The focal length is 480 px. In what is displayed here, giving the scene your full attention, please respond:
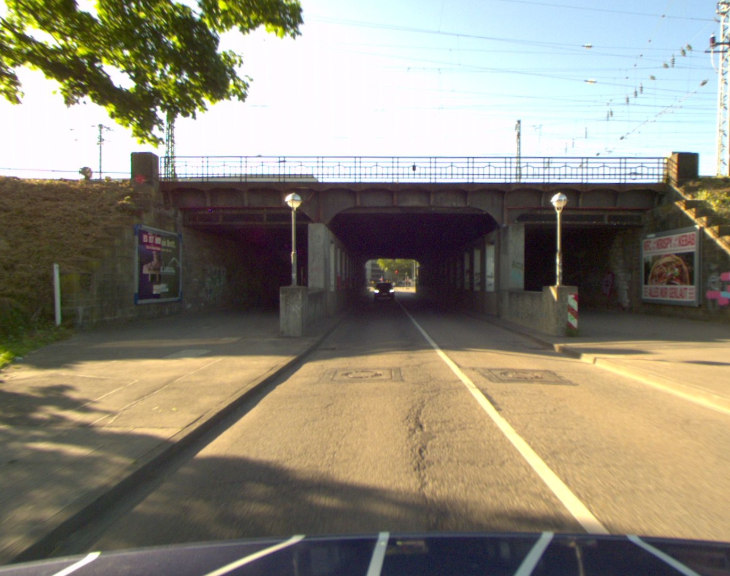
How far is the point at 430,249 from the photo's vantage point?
131ft

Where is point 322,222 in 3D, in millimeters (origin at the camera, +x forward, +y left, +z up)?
(20536, 1749, 2752)

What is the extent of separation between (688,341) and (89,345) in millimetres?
15508

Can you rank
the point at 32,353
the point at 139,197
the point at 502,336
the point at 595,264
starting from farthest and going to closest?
the point at 595,264 → the point at 139,197 → the point at 502,336 → the point at 32,353

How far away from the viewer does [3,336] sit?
1162 centimetres

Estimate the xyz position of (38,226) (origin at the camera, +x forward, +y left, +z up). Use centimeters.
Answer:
(1621, 1056, 199)

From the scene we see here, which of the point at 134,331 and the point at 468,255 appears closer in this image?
the point at 134,331

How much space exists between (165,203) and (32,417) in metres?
16.4

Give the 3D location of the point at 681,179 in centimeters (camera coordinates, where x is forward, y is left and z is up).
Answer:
(1908, -1287, 438)

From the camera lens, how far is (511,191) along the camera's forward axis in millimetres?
19970

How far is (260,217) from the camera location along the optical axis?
76.6 feet

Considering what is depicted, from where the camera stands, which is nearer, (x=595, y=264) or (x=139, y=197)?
(x=139, y=197)

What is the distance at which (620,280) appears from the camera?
2256cm

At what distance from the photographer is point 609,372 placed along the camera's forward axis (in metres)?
9.12

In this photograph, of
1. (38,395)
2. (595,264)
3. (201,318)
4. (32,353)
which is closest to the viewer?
(38,395)

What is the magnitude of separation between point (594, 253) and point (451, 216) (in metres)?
9.88

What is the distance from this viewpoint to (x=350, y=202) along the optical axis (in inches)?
816

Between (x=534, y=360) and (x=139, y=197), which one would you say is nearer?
(x=534, y=360)

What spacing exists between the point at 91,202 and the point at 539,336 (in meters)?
16.5

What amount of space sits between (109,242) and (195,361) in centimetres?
808

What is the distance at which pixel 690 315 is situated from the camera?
56.9ft

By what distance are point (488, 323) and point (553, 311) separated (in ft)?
20.6

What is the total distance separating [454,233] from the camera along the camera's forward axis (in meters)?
27.3
